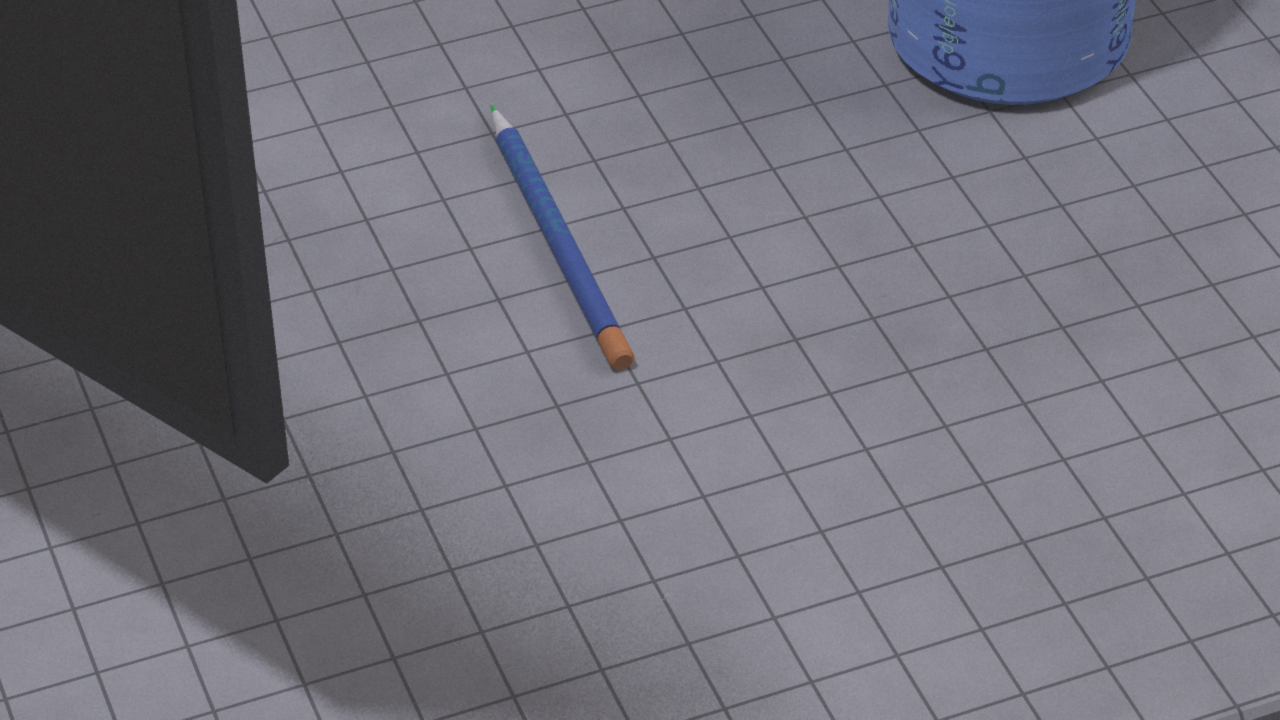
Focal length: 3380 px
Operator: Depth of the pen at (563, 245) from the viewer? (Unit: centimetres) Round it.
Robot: ~99 cm.
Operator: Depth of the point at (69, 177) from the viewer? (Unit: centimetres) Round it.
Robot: ~79 cm.
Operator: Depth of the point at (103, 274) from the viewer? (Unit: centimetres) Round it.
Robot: ~81 cm.
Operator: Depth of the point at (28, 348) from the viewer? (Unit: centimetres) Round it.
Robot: ~97 cm.
